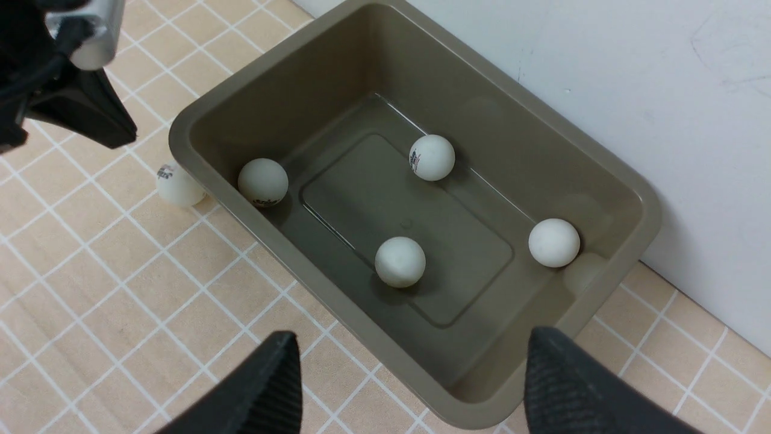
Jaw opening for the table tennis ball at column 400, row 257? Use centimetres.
roughly 4.0 centimetres

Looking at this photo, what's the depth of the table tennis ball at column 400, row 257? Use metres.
roughly 0.423 metres

